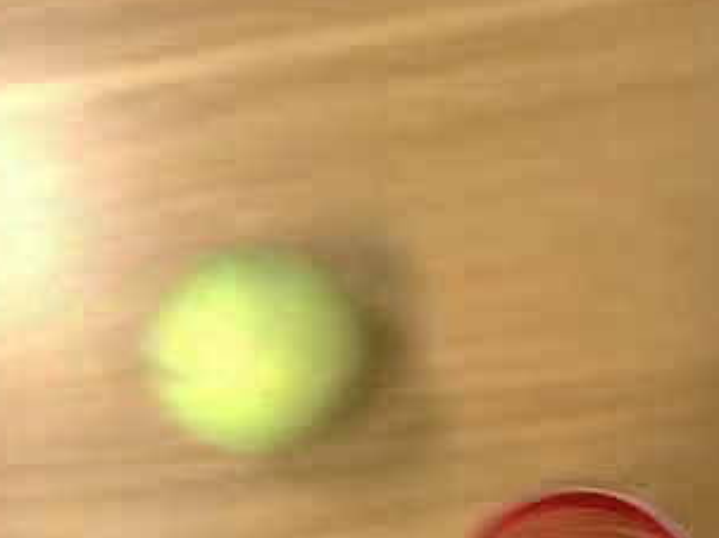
The width of the tennis ball is 0.064m.
